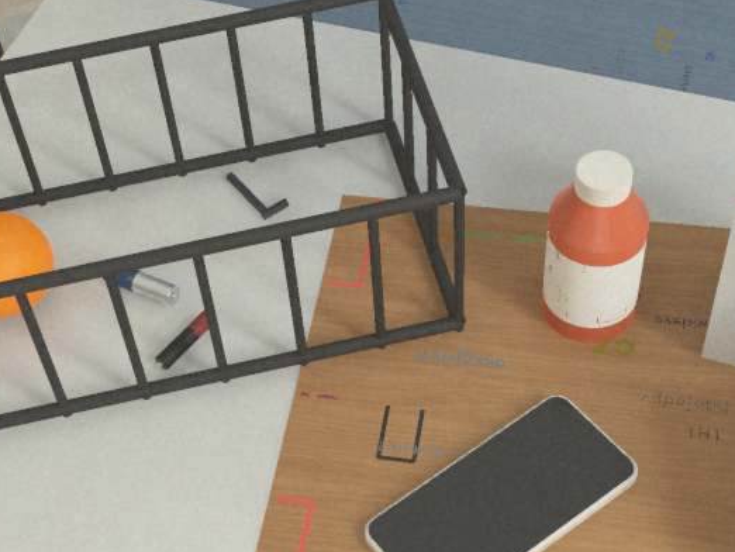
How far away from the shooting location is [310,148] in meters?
0.948

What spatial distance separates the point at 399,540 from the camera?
2.443 ft

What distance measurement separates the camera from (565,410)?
2.600 feet

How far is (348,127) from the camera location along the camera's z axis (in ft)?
3.094

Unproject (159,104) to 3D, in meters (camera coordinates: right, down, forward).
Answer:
(-0.148, -0.122, 0.984)

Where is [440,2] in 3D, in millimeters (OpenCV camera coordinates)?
(60, -229, 1166)

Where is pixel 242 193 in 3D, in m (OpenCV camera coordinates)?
(-0.083, -0.055, 0.918)

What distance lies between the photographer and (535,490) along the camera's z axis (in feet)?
2.494

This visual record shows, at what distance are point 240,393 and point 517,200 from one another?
0.745 feet

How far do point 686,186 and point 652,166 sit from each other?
0.027 meters

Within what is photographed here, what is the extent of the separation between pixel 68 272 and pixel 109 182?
21.0 cm

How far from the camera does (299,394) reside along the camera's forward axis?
0.818 metres

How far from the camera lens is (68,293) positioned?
2.879 ft

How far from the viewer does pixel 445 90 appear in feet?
3.205

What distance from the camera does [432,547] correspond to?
2.432 feet
